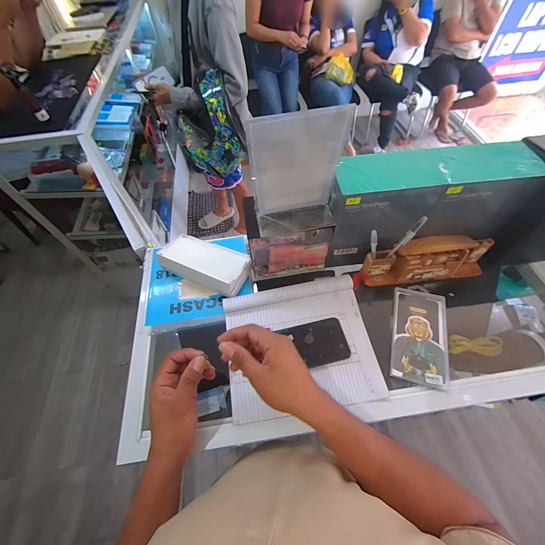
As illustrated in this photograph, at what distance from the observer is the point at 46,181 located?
3.342 feet

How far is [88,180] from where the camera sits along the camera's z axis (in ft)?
3.30

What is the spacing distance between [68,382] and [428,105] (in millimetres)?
3250

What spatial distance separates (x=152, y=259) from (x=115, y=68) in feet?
4.38

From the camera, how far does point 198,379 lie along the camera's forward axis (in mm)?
345

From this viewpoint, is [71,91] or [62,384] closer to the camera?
[71,91]

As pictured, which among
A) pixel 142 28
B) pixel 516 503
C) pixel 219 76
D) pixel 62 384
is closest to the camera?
pixel 219 76

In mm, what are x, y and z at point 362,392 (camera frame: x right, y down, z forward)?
(145, 193, 417)

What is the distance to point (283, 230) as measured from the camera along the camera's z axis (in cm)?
43.4

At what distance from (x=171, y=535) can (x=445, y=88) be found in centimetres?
280.8

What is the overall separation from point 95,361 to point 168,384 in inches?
53.59

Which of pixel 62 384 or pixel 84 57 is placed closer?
pixel 84 57

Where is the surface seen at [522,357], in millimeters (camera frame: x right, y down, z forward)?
(598, 202, 621)

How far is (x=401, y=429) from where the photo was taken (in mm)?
1234

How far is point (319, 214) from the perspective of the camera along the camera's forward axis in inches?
18.11

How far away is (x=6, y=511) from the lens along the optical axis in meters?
1.06

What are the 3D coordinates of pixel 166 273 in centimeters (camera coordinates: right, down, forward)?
(-22.7, 0.2, 55.8)

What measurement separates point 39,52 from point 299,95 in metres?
1.66

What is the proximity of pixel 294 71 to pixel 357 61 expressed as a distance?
520mm

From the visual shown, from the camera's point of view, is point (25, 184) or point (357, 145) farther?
point (357, 145)

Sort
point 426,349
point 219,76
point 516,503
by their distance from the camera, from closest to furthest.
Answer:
point 426,349, point 219,76, point 516,503

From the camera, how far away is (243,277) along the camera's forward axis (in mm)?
521

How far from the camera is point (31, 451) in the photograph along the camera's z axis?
1164 millimetres
